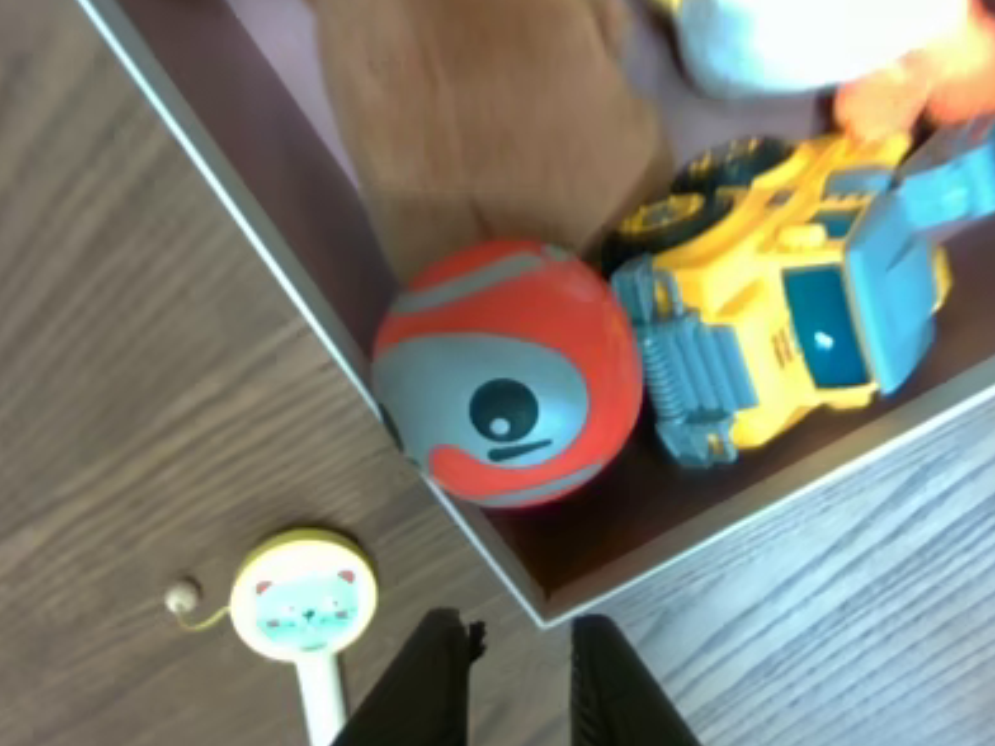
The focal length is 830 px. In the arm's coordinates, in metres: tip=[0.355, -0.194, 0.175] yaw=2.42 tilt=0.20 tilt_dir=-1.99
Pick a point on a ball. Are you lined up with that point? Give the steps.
Ball: at (508, 379)
Spot straight below the gripper: (539, 435)
Offset right in the picture: about -0.006 m
Offset up in the picture: about 0.011 m
Picture right, in the arm's axes = (cos(yaw), sin(yaw)) = (cos(2.42), sin(2.42)) = (-0.751, 0.661)
Picture up, in the arm's axes = (-sin(yaw), cos(yaw)) = (-0.661, -0.751)
Move = offset right * picture right + offset up * picture up = -0.006 * (-0.751, 0.661) + 0.011 * (-0.661, -0.751) = (-0.003, -0.012) m
New position = tip + move = (0.355, -0.194) + (-0.003, -0.012) = (0.352, -0.206) m
Distance to move = sqrt((-0.003)^2 + (-0.012)^2) = 0.012 m
Lined up (within 0.02 m)? 0.012 < 0.02, so yes
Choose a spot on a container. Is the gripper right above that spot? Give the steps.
Container: at (194, 128)
Spot straight below the gripper: (539, 435)
Offset right in the picture: about -0.076 m
Offset up in the picture: about 0.057 m
Picture right, in the arm's axes = (cos(yaw), sin(yaw)) = (cos(2.42), sin(2.42)) = (-0.751, 0.661)
Picture up, in the arm's axes = (-sin(yaw), cos(yaw)) = (-0.661, -0.751)
Move = offset right * picture right + offset up * picture up = -0.076 * (-0.751, 0.661) + 0.057 * (-0.661, -0.751) = (0.019, -0.093) m
New position = tip + move = (0.355, -0.194) + (0.019, -0.093) = (0.374, -0.287) m
Distance to move = sqrt(0.019^2 + (-0.093)^2) = 0.095 m
Lined up (within 0.02 m)? 0.095 >= 0.02, so no
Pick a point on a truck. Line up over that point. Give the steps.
Truck: at (788, 315)
Spot straight below the gripper: (539, 435)
Offset right in the picture: about 0.054 m
Offset up in the picture: about 0.018 m
Picture right, in the arm's axes = (cos(yaw), sin(yaw)) = (cos(2.42), sin(2.42)) = (-0.751, 0.661)
Picture up, in the arm's axes = (-sin(yaw), cos(yaw)) = (-0.661, -0.751)
Move = offset right * picture right + offset up * picture up = 0.054 * (-0.751, 0.661) + 0.018 * (-0.661, -0.751) = (-0.052, 0.022) m
New position = tip + move = (0.355, -0.194) + (-0.052, 0.022) = (0.303, -0.172) m
Distance to move = sqrt((-0.052)^2 + 0.022^2) = 0.056 m
Lined up already (within 0.02 m)? 0.056 >= 0.02, so no
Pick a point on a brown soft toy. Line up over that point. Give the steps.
Brown soft toy: at (473, 100)
Spot straight below the gripper: (539, 435)
Offset right in the picture: about -0.016 m
Offset up in the picture: about 0.063 m
Picture right, in the arm's axes = (cos(yaw), sin(yaw)) = (cos(2.42), sin(2.42)) = (-0.751, 0.661)
Picture up, in the arm's axes = (-sin(yaw), cos(yaw)) = (-0.661, -0.751)
Move = offset right * picture right + offset up * picture up = -0.016 * (-0.751, 0.661) + 0.063 * (-0.661, -0.751) = (-0.030, -0.058) m
New position = tip + move = (0.355, -0.194) + (-0.030, -0.058) = (0.325, -0.252) m
Distance to move = sqrt((-0.030)^2 + (-0.058)^2) = 0.065 m
Lined up already (within 0.02 m)? 0.065 >= 0.02, so no
